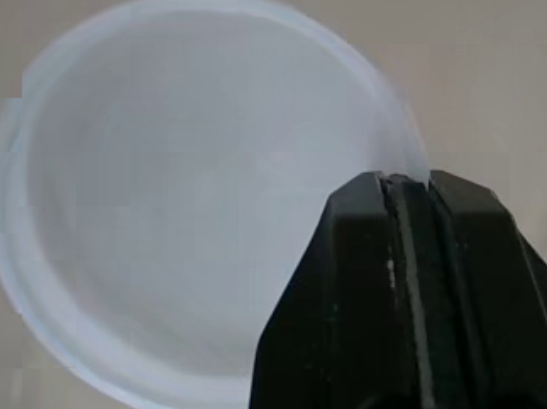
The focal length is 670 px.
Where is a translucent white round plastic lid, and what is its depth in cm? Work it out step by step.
Position in the image: (153, 212)
Endpoints: (55, 356), (304, 16)
Size in the image = √((304 − 55)² + (356 − 16)²) = 421 px
True size ≈ 6.5 cm
Depth = focal length × true size ÷ size in the image = 670 × 6.5 ÷ 421 = 10.3 cm
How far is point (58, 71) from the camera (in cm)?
10.1
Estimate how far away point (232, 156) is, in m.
0.11
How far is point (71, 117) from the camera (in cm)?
10.4
